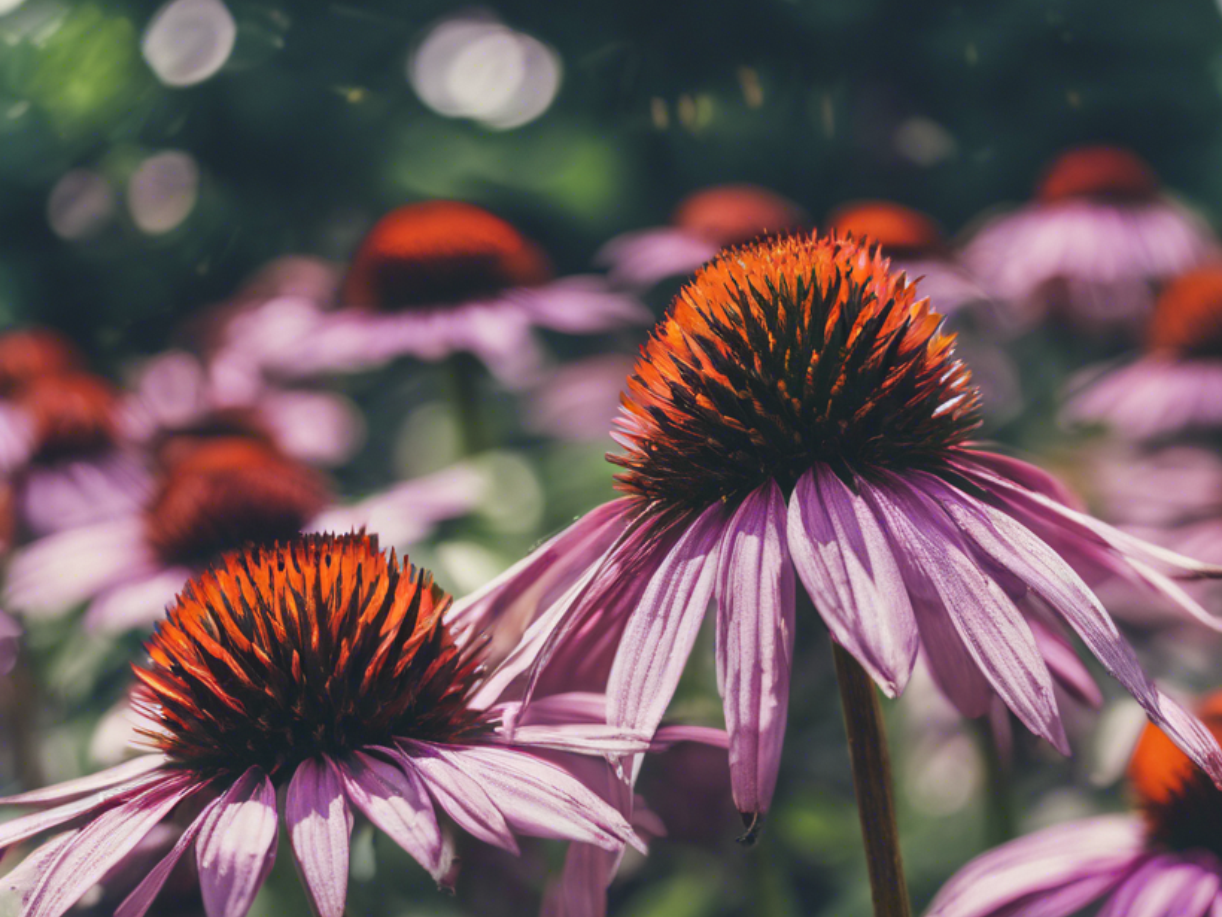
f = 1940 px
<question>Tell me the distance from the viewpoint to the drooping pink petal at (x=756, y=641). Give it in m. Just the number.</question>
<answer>0.180</answer>
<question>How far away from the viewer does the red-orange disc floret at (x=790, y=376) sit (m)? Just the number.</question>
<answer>0.202</answer>
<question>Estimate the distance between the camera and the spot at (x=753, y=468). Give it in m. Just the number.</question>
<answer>0.202</answer>
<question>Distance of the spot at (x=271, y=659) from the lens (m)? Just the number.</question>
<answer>0.200</answer>
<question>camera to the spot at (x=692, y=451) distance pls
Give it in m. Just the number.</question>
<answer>0.203</answer>
